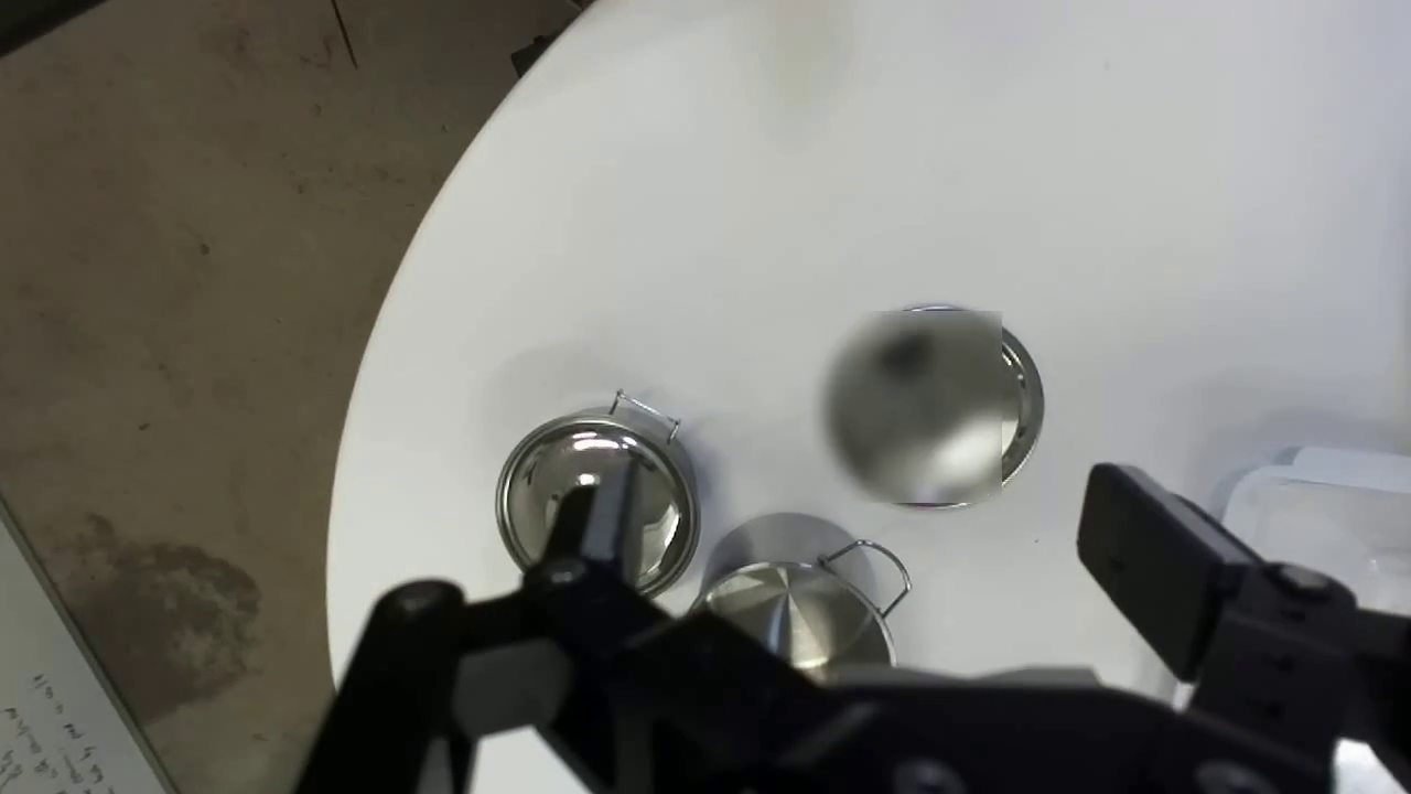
Prompt: From this photo, how wide is the lid?
Response: 10.3 cm

Prompt: depth from camera for the lid
Response: 38.9 cm

